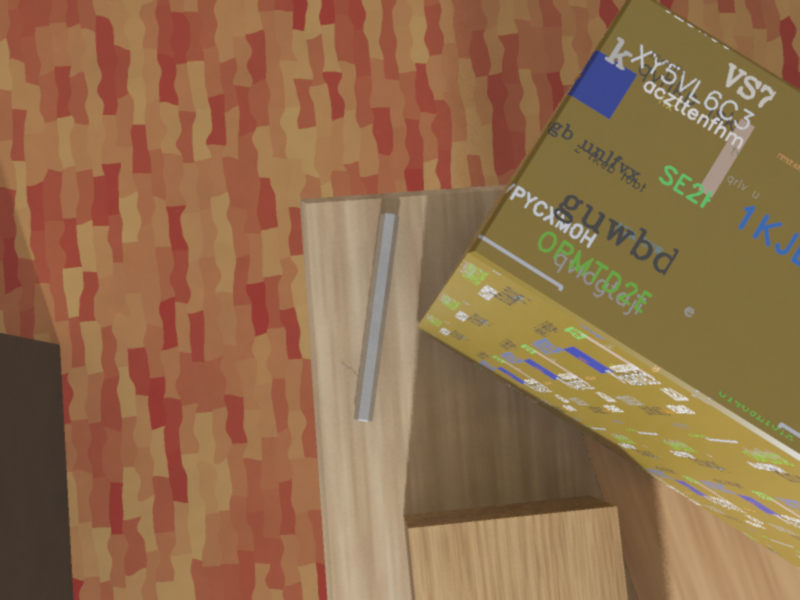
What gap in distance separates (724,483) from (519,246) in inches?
4.94

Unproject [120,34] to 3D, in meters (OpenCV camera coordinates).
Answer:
(-0.276, -0.262, 1.229)

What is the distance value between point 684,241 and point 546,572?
17.9 centimetres

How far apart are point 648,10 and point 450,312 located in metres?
0.113

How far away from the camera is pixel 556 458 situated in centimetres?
41.2

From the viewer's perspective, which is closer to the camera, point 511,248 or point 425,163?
point 511,248

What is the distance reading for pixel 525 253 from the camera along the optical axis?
20.9 centimetres

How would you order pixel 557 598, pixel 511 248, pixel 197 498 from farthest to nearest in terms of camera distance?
pixel 197 498, pixel 557 598, pixel 511 248

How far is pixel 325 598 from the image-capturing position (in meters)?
1.189

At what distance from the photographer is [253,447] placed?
3.933ft

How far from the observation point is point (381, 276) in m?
0.409

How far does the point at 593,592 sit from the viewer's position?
1.194 ft

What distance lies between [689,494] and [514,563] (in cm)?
6.6

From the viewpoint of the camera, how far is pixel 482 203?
0.418 meters

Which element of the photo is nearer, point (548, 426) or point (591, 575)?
point (591, 575)

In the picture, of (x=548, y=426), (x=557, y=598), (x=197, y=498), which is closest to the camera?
(x=557, y=598)

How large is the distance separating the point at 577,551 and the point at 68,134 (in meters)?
0.963

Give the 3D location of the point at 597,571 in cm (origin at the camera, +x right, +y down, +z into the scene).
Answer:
(5.8, 8.0, 36.5)

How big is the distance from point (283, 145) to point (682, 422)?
100.7cm

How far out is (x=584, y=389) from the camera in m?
0.294

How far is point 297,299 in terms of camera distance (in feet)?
3.977

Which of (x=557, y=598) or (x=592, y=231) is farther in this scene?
(x=557, y=598)

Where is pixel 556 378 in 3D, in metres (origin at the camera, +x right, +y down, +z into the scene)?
(0.039, 0.019, 0.307)
